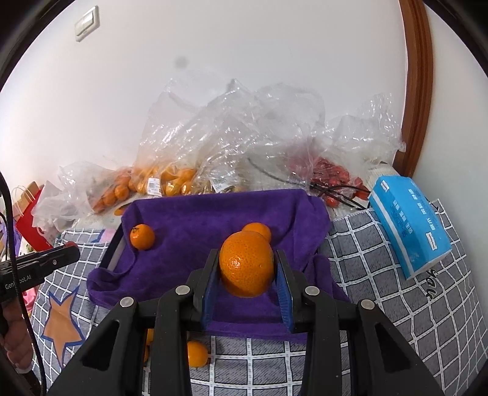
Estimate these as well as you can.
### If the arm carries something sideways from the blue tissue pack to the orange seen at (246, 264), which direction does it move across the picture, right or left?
left

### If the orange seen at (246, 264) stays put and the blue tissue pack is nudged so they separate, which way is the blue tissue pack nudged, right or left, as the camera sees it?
right

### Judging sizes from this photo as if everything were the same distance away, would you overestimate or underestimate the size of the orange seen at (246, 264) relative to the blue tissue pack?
overestimate

